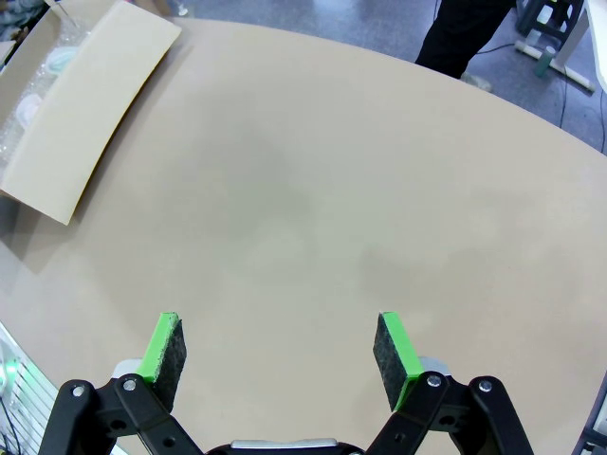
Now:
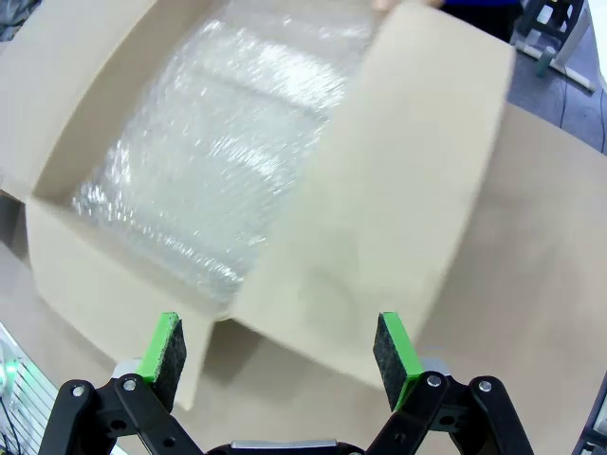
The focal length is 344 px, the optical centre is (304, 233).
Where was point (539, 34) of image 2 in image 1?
[539, 34]
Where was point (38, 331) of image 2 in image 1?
[38, 331]
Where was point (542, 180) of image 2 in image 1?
[540, 179]
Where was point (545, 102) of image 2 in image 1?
[545, 102]
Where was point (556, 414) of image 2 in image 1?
[555, 413]
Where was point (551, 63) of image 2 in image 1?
[551, 64]
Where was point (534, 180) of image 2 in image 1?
[533, 179]
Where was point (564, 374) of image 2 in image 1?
[564, 373]
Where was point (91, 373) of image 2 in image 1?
[91, 372]
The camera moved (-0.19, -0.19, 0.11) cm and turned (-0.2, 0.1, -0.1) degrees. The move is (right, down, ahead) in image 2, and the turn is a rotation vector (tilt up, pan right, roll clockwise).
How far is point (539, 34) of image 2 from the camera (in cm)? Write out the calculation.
Match in image 1: (539, 34)
Lens distortion: too large to triangulate
Estimated depth ~ 127.2 cm
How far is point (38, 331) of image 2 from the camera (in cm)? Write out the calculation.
Match in image 1: (38, 331)
Lens distortion: too large to triangulate
Estimated depth ~ 38.2 cm
